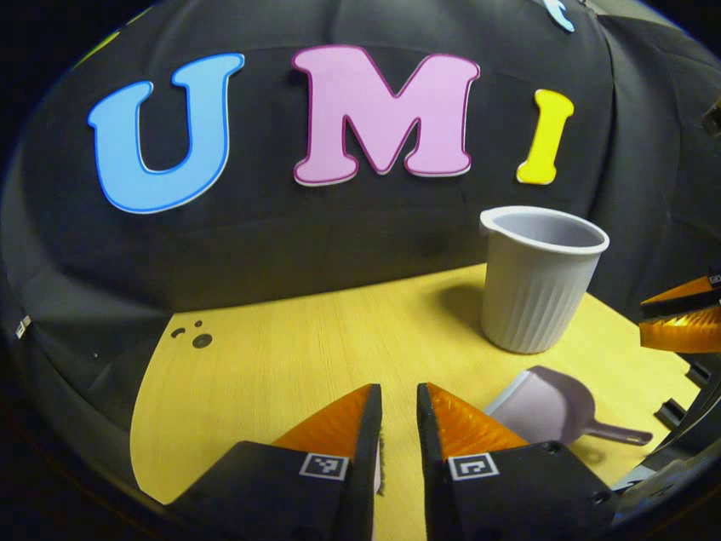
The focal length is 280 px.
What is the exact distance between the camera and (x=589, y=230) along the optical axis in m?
0.336

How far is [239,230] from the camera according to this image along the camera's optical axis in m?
0.438

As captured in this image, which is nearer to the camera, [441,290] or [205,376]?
[205,376]

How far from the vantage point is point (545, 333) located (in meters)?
0.360

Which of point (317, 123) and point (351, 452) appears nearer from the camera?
point (351, 452)

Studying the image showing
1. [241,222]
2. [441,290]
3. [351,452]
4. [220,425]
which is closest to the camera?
[351,452]

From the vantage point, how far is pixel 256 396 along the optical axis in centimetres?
37.1

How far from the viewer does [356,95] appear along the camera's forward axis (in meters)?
0.334

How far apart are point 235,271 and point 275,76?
1.302ft

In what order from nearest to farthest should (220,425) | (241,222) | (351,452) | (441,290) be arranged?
1. (351,452)
2. (220,425)
3. (241,222)
4. (441,290)

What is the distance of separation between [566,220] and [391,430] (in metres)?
0.495

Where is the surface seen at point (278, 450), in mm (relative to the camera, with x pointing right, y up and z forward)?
(-32, -73, 75)

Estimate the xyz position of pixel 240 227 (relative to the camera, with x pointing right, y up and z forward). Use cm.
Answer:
(-20.9, 8.3, 43.4)

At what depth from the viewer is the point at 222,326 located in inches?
20.57

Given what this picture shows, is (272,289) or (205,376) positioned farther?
(272,289)

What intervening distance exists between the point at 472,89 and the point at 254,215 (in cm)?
46.3

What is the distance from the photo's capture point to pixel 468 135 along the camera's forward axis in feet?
1.344

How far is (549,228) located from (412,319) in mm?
338

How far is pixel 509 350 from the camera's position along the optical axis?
41.9 centimetres

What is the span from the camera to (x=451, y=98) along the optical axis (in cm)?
35.9

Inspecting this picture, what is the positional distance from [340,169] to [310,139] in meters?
0.075

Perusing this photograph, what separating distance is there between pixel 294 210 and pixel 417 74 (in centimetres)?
33.3

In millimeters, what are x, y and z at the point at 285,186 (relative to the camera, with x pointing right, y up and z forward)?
(-124, 152, 409)
